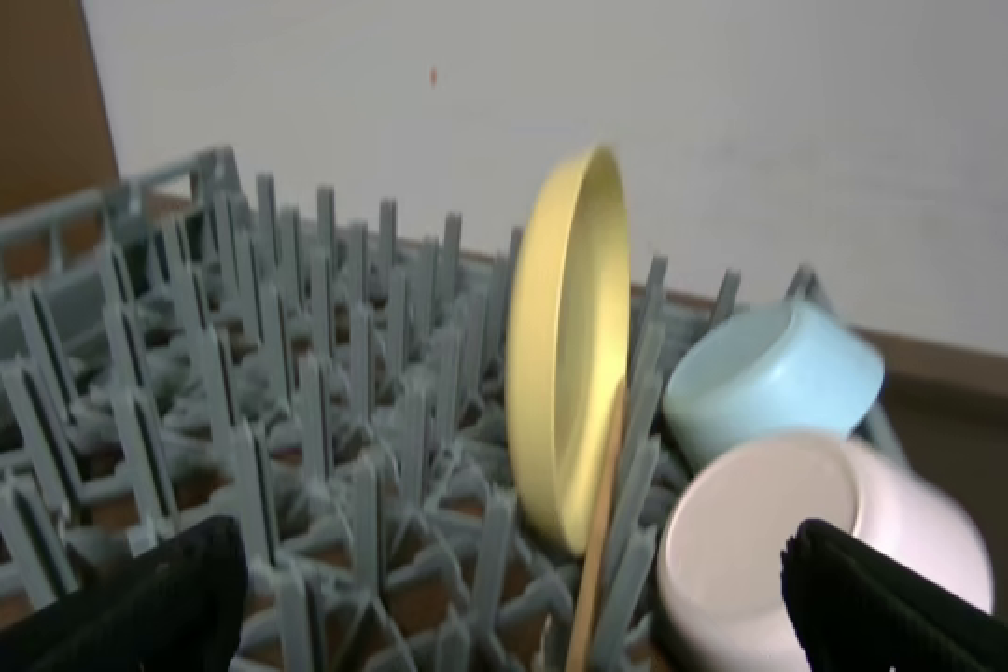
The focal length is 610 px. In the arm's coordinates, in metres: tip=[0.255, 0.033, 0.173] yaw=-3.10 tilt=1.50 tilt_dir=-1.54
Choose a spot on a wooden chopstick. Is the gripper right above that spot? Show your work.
Wooden chopstick: at (596, 532)
Going straight down, the gripper lands: below the picture
Offset right in the picture ≈ 0.055 m
Offset up in the picture ≈ 0.126 m
Picture right, in the arm's axes = (cos(yaw), sin(yaw)) = (cos(-3.10), sin(-3.10)) = (-0.999, -0.042)
Picture up, in the arm's axes = (-sin(yaw), cos(yaw)) = (0.042, -0.999)
Move = offset right × picture right + offset up × picture up = 0.055 × (-0.999, -0.042) + 0.126 × (0.042, -0.999) = (-0.050, -0.128) m
New position = tip + move = (0.255, 0.033) + (-0.050, -0.128) = (0.205, -0.095) m
Length of the move = √((-0.050)² + (-0.128)²) = 0.137 m
Lined up (within 0.02 m)? 0.137 ≥ 0.02, so no
